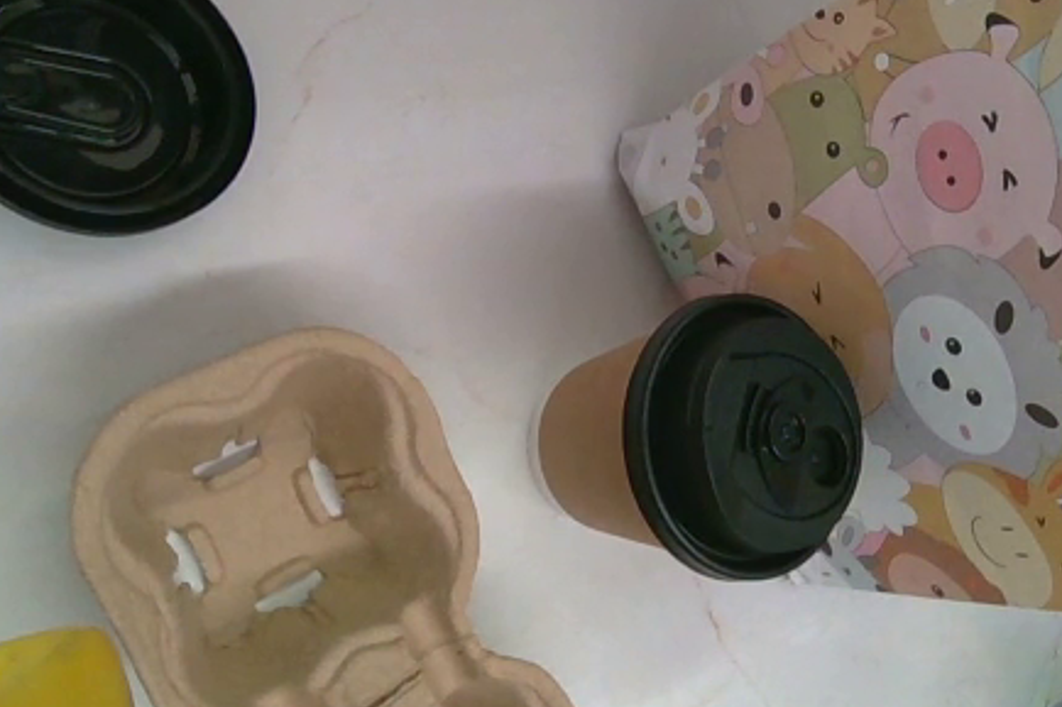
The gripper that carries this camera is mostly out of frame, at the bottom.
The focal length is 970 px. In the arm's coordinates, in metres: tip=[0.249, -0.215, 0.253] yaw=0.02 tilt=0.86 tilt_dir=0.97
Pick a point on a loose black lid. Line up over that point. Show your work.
Loose black lid: at (79, 81)
Spot straight below the gripper: (184, 587)
Gap right in the picture ≈ -0.037 m
Gap up in the picture ≈ 0.147 m
Picture right, in the arm's axes = (cos(yaw), sin(yaw)) = (cos(0.02), sin(0.02)) = (1.000, 0.020)
Picture up, in the arm's axes = (-sin(yaw), cos(yaw)) = (-0.020, 1.000)
Move = gap right · picture right + gap up · picture up = -0.037 · (1.000, 0.020) + 0.147 · (-0.020, 1.000) = (-0.040, 0.146) m
New position = tip + move = (0.249, -0.215) + (-0.040, 0.146) = (0.209, -0.069) m
Length of the move = √((-0.040)² + 0.146²) = 0.151 m
Already lined up (within 0.02 m)? 0.151 ≥ 0.02, so no
